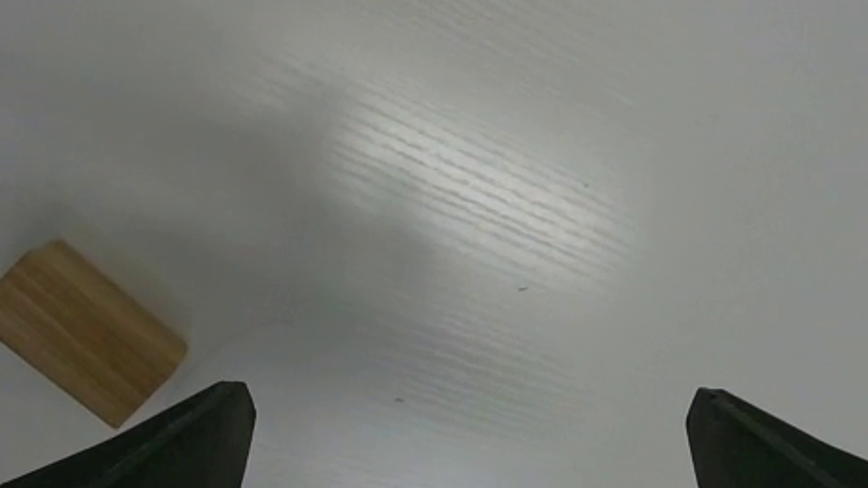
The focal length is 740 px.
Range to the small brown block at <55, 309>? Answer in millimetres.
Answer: About 235 millimetres.
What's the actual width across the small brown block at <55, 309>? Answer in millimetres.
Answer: Approximately 37 millimetres.
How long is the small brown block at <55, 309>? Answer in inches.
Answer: Somewhere around 2.3 inches.
